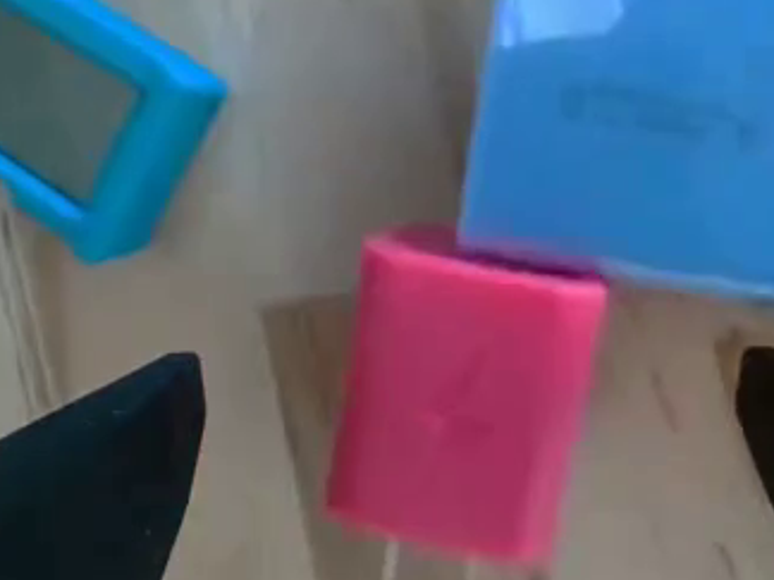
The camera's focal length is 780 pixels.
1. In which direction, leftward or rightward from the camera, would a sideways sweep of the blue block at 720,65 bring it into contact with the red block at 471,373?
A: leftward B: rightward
A
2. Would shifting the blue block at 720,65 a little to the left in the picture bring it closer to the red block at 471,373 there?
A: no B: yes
B
